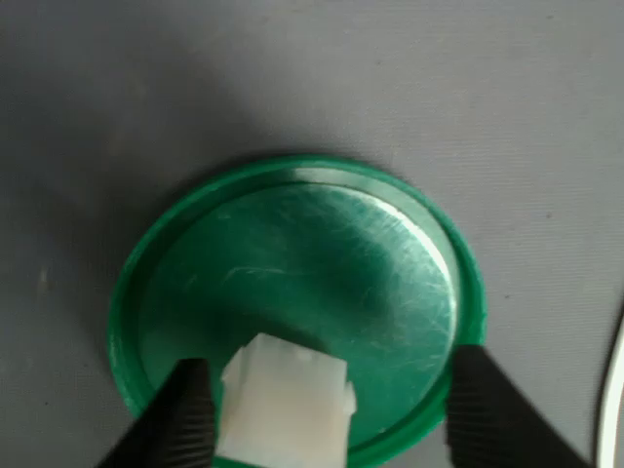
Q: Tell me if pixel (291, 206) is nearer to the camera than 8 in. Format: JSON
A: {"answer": true}
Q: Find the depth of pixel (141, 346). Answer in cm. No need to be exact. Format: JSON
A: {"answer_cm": 15}
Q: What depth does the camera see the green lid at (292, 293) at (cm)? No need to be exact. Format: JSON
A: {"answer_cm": 14}
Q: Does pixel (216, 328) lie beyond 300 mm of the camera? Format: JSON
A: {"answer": false}
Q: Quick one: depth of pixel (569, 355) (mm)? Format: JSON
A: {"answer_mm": 160}
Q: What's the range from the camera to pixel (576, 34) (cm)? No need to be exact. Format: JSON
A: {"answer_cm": 13}
